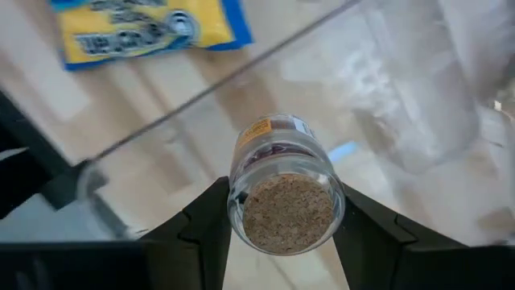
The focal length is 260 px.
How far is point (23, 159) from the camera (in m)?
0.224
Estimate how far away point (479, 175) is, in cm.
23.1
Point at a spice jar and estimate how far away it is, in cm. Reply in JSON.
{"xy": [286, 200], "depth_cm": 8.3}
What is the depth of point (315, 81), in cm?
20.5
